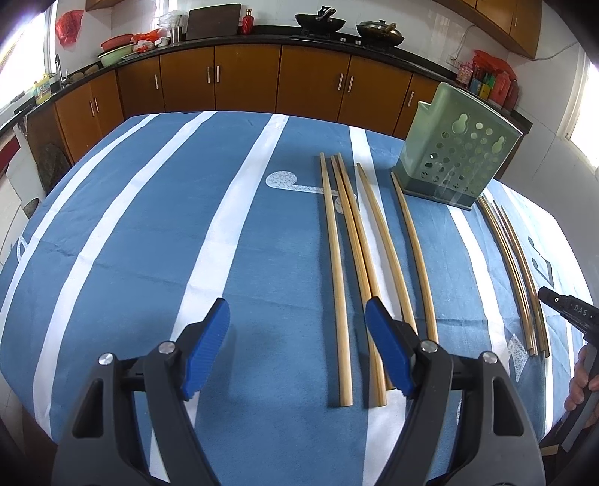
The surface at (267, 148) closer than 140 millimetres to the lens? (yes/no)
no
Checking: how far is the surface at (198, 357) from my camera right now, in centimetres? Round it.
7 centimetres
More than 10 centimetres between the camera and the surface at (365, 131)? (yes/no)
yes
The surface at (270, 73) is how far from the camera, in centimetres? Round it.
100 centimetres
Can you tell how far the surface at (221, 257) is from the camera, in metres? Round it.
0.17 metres
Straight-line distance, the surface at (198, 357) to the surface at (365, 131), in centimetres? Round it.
39 centimetres
